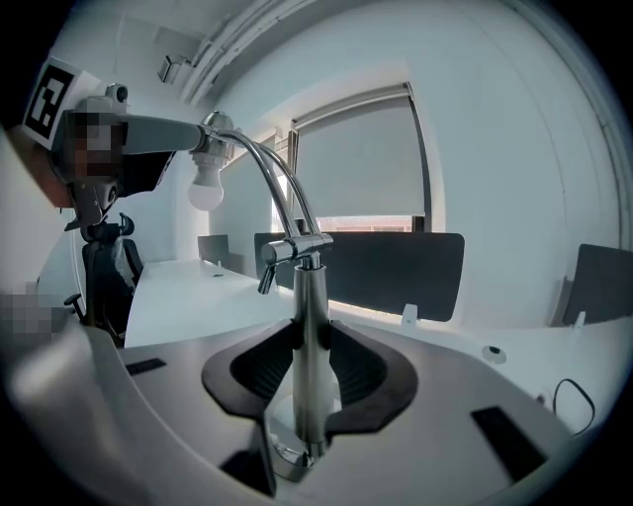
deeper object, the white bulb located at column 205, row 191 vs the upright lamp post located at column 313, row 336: The white bulb
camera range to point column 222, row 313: 0.43 m
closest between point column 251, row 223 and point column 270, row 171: Point column 270, row 171
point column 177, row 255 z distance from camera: 1.39 m
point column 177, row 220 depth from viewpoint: 1.36 m
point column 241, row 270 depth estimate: 1.18 m
